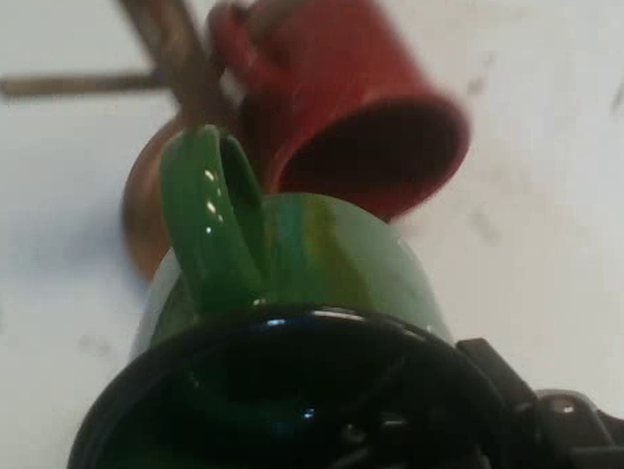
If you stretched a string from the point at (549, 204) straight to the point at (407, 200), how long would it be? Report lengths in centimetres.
approximately 9.5 cm

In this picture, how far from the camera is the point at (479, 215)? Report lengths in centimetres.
approximately 46.7 cm

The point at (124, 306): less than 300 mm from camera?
no

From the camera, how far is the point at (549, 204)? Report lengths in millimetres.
approximately 464 mm

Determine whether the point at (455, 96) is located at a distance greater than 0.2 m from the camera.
yes

